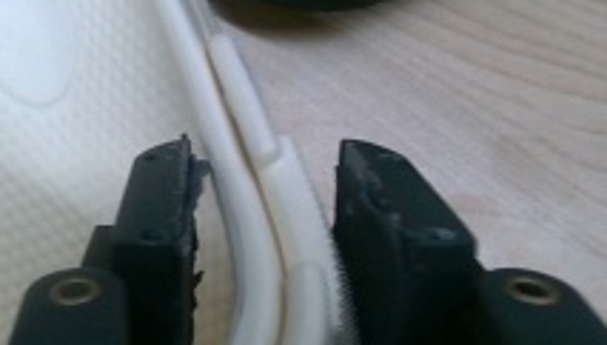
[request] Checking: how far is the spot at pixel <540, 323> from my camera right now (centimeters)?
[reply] 6.9 cm
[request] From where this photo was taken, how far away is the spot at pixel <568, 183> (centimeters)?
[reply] 18.0 cm
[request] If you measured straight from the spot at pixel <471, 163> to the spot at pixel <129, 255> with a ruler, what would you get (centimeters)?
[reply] 12.4 cm
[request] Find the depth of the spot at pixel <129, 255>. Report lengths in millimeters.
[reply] 74 mm
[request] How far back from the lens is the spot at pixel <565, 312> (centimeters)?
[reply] 7.1 cm
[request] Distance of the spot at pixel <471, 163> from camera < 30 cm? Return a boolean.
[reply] True
